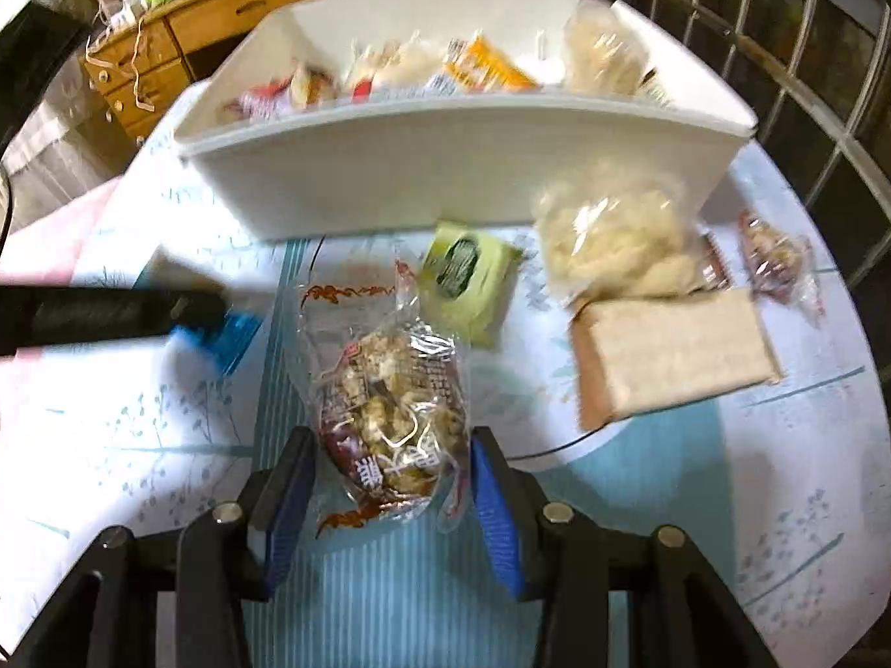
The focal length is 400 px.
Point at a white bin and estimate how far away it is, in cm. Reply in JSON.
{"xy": [471, 159], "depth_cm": 17.7}
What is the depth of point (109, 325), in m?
0.098
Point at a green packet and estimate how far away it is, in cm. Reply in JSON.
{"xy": [467, 279], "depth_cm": 19.2}
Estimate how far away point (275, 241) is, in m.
0.243
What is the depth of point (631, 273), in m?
0.162
